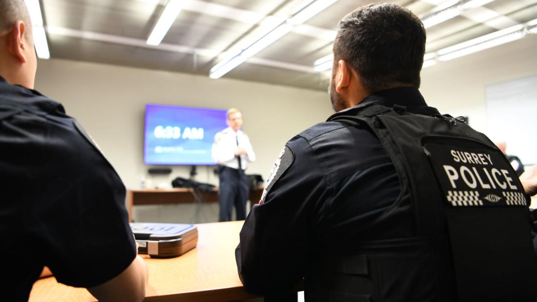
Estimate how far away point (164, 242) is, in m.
1.07
